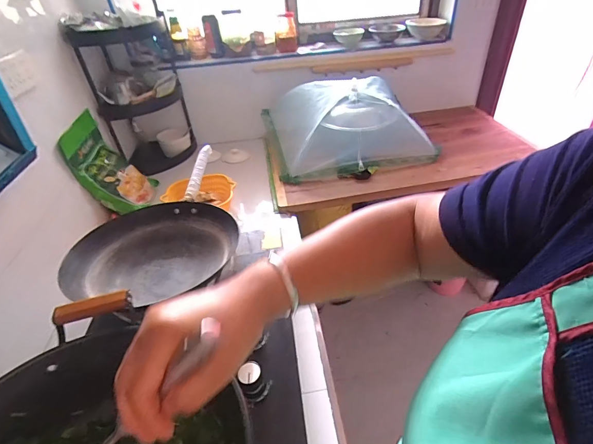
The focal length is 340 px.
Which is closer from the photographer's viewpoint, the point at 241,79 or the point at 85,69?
the point at 85,69

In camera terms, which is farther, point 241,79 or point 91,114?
point 241,79

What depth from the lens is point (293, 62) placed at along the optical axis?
141.3 centimetres

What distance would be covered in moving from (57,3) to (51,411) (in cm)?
130.9

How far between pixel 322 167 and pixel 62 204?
796mm

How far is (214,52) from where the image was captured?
137.9 centimetres

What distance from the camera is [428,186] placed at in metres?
1.13

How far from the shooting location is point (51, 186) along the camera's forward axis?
92.7 cm

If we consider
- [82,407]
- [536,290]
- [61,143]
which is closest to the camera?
[536,290]

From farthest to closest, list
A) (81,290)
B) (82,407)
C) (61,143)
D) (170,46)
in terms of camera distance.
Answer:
1. (170,46)
2. (61,143)
3. (81,290)
4. (82,407)

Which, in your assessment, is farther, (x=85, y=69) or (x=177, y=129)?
(x=177, y=129)

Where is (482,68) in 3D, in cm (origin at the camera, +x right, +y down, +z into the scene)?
(96.2, -79.1, 165.7)

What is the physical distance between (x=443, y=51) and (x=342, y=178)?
2.756ft

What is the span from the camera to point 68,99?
1171 millimetres

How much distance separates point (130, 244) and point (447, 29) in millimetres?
1499

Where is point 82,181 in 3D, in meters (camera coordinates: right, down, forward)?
(-0.612, -0.118, 1.019)

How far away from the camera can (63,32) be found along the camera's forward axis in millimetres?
1111

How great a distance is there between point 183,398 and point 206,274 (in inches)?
19.07

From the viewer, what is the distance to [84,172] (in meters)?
1.04

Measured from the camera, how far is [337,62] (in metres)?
1.43

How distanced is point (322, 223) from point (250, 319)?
0.91 metres

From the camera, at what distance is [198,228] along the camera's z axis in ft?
2.58

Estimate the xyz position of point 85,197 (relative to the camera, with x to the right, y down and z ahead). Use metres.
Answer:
(-0.603, -0.072, 1.019)
